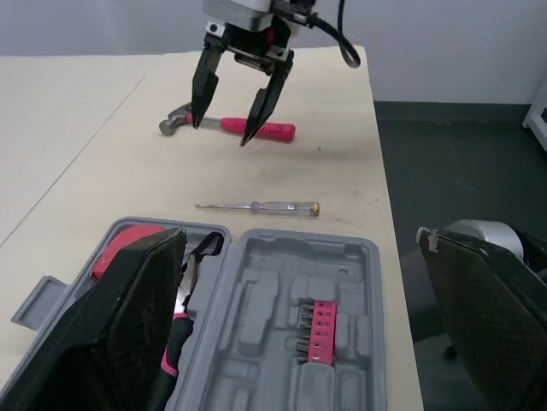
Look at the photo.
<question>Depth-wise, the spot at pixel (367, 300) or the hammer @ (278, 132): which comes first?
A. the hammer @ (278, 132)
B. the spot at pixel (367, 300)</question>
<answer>B</answer>
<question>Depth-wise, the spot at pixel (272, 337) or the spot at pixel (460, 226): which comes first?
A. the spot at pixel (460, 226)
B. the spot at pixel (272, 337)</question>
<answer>B</answer>
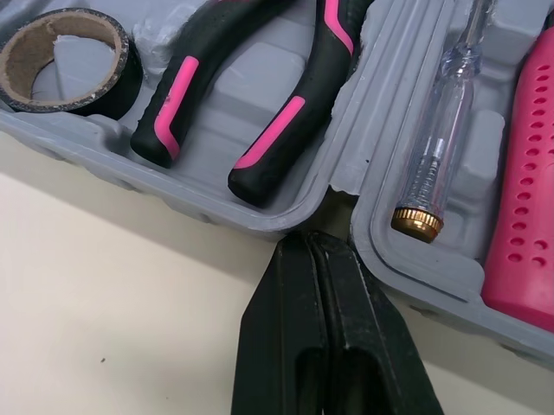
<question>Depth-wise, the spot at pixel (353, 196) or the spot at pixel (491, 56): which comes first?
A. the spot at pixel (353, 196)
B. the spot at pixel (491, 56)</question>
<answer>A</answer>
